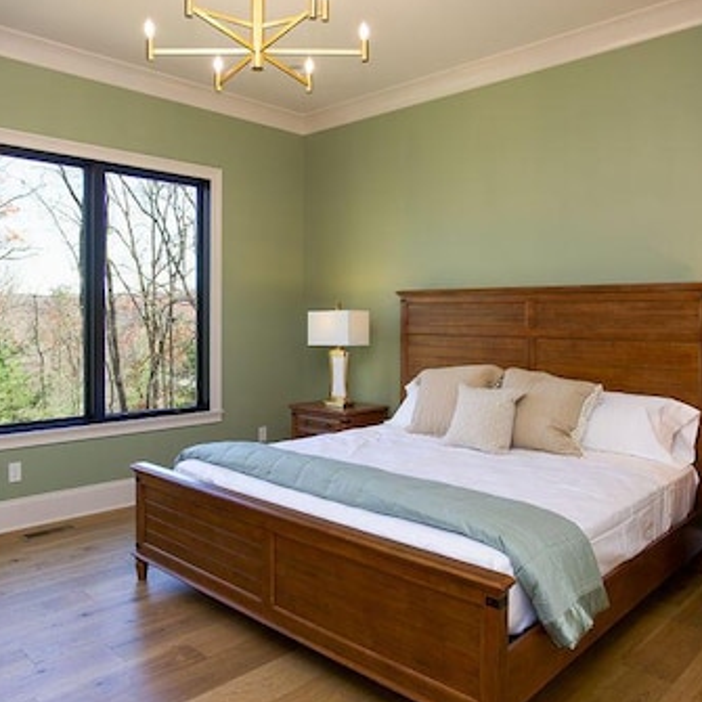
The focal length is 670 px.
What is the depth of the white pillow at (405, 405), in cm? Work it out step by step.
Edges: (416, 379), (393, 427)
Actual size ≈ 33.2 cm
Apparent size = √((416 - 393)² + (427 - 379)²) = 53 px
Distance from the camera = focal length × actual size / apparent size = 670 × 33.2 / 53 = 419.7 cm
